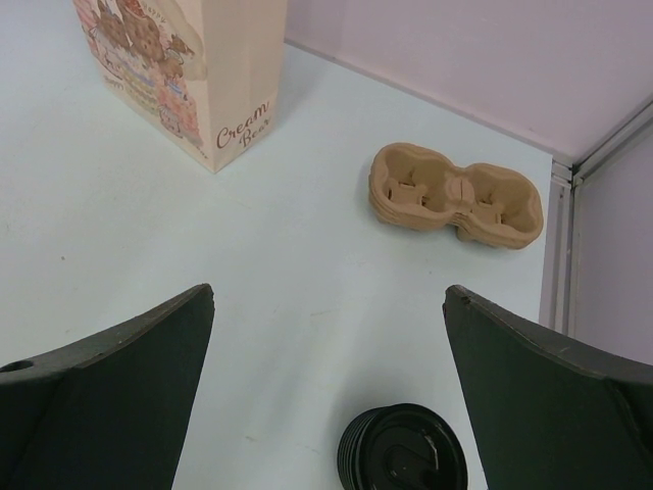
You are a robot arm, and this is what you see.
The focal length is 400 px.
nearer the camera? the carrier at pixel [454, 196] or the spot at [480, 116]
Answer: the carrier at pixel [454, 196]
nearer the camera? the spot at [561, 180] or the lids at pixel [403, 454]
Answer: the lids at pixel [403, 454]
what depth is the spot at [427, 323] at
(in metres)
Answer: 0.453 metres
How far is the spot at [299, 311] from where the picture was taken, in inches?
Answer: 17.0 inches
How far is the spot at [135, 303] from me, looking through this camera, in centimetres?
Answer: 40.3 centimetres
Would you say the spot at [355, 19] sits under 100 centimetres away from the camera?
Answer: yes
